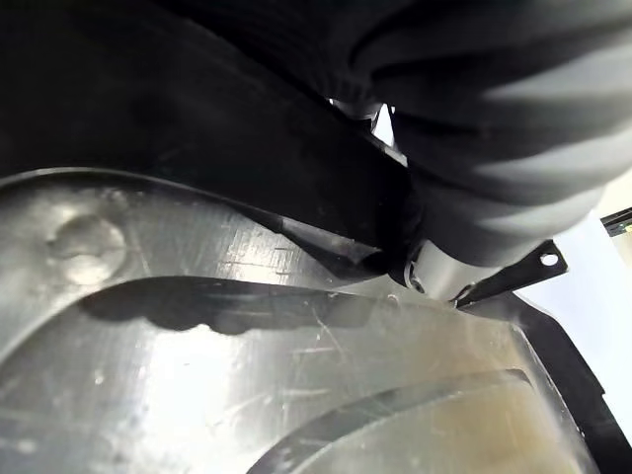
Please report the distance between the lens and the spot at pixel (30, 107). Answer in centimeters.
7.0cm
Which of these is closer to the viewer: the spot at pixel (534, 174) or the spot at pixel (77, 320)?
the spot at pixel (534, 174)
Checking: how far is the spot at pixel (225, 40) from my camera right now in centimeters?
7.1cm
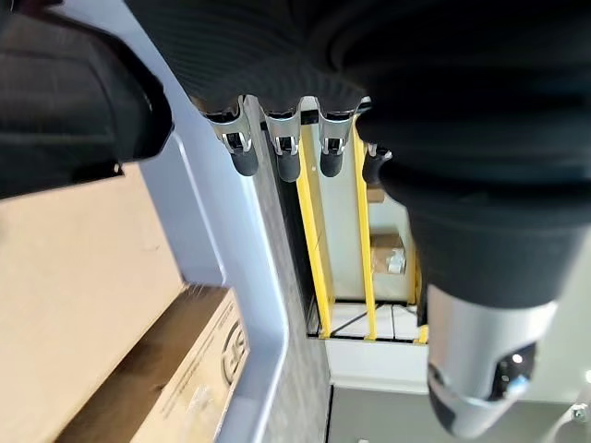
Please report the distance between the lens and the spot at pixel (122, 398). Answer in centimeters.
25.0cm
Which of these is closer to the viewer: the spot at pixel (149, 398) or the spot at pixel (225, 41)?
the spot at pixel (225, 41)
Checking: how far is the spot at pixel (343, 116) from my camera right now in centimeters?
14.2cm
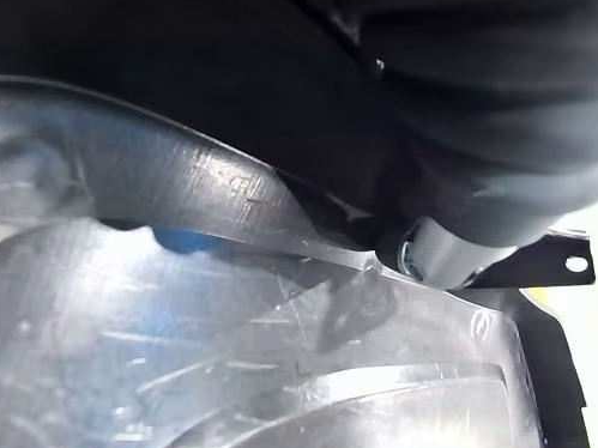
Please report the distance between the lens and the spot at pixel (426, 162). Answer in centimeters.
11.2cm
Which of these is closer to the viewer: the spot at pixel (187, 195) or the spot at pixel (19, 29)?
the spot at pixel (19, 29)
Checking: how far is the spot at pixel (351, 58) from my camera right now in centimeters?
10.3cm
